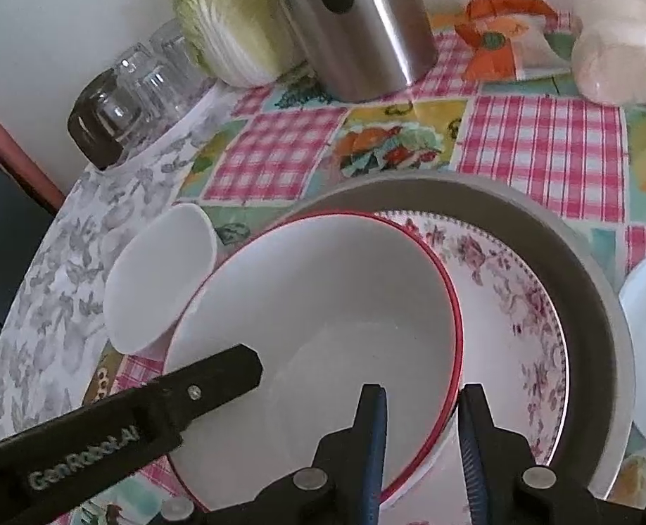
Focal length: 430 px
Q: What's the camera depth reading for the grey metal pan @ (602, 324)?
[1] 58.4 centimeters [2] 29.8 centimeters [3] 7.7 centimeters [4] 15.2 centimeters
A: [4] 15.2 centimeters
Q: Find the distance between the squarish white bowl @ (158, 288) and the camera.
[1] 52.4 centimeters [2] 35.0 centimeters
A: [2] 35.0 centimeters
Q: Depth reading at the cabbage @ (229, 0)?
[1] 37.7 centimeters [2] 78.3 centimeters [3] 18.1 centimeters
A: [1] 37.7 centimeters
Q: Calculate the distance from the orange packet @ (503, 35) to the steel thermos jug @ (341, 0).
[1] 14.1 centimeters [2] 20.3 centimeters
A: [1] 14.1 centimeters
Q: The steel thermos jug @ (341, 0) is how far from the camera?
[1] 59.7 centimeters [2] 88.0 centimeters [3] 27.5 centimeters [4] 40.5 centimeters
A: [3] 27.5 centimeters
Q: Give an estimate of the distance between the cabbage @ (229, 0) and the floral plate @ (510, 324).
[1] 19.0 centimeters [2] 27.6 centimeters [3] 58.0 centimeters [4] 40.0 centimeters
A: [4] 40.0 centimeters
